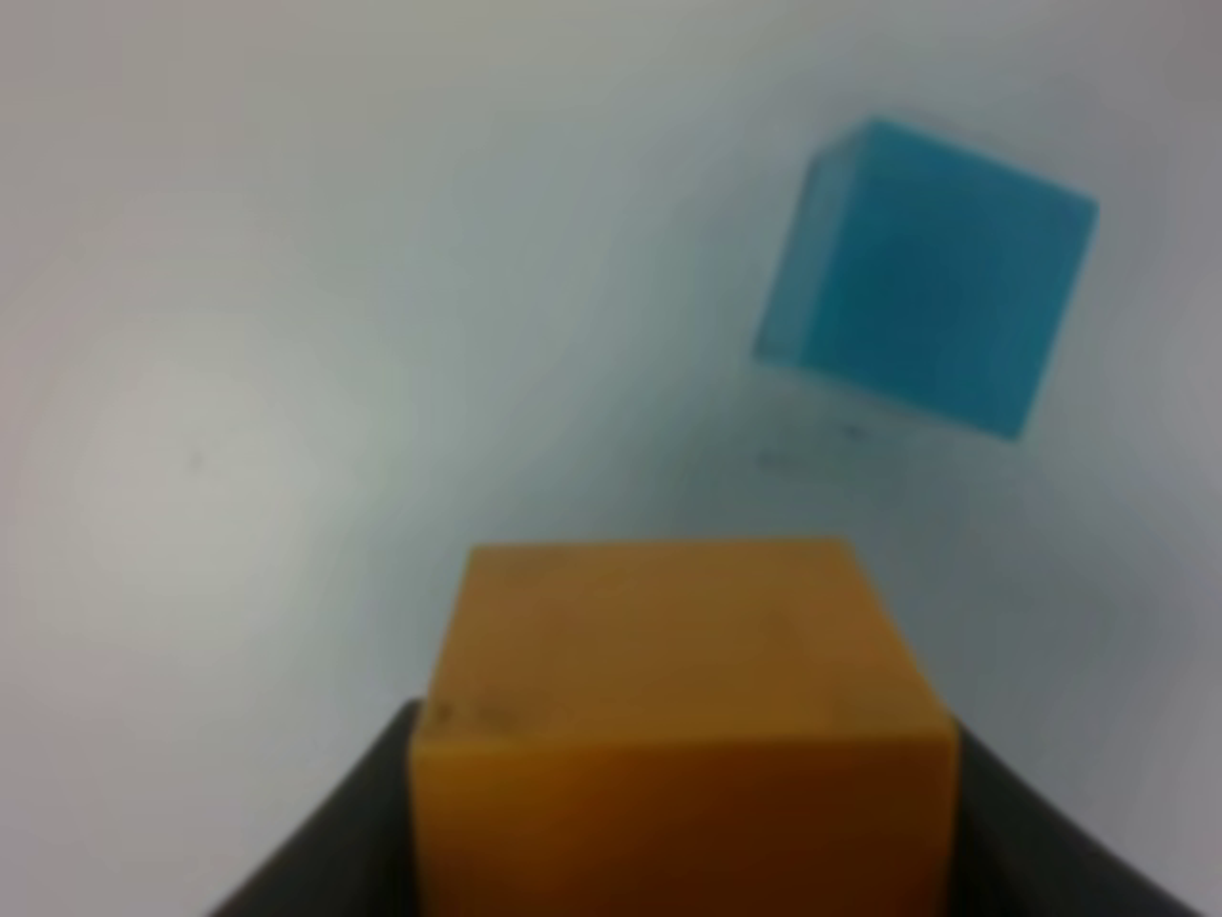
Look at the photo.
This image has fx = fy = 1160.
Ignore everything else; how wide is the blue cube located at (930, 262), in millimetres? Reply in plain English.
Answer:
The breadth of the blue cube located at (930, 262) is about 52 millimetres.
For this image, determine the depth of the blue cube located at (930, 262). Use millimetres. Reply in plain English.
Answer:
The blue cube located at (930, 262) has a depth from the camera of 192 millimetres.
